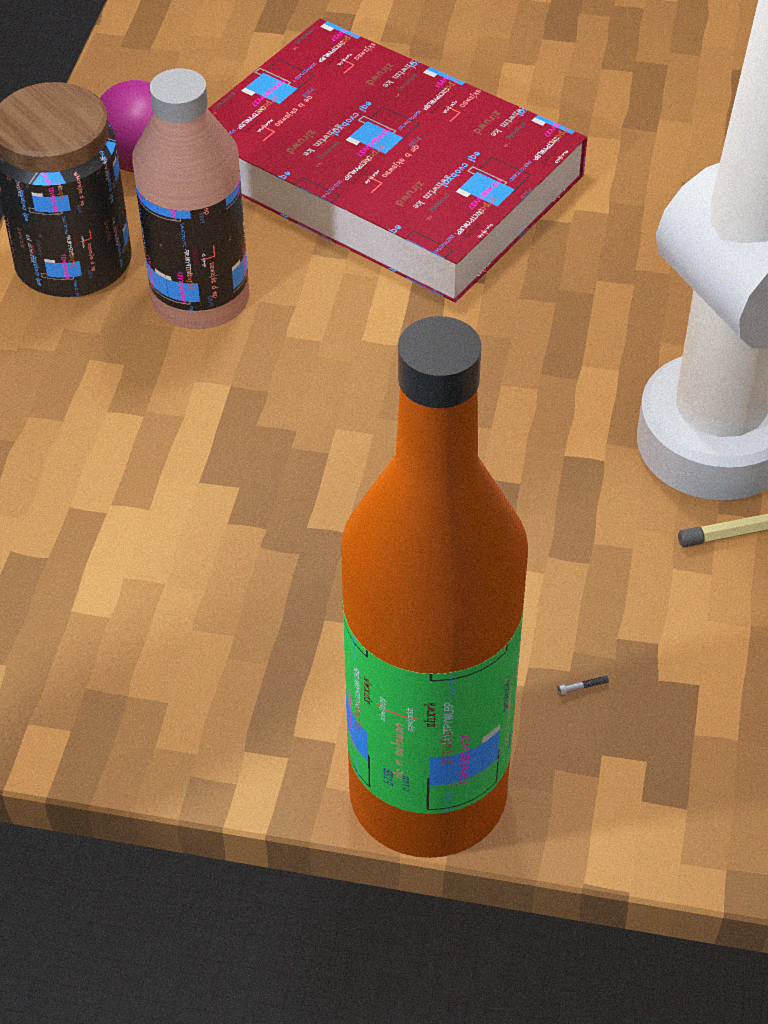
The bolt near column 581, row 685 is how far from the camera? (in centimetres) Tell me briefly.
Maybe 94.6 centimetres.
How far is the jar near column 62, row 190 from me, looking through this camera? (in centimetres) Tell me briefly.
Its depth is about 106.2 centimetres.
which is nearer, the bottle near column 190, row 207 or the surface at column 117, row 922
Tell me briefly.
The bottle near column 190, row 207 is nearer.
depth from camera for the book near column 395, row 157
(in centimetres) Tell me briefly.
It's about 116.4 centimetres away.
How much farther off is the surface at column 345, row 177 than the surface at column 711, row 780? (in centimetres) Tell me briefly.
The surface at column 345, row 177 is farther by 23.6 centimetres.
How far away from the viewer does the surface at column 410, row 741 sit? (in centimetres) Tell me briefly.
81.6 centimetres or so.
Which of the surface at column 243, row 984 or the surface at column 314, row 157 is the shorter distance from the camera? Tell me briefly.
The surface at column 314, row 157 sits closer.
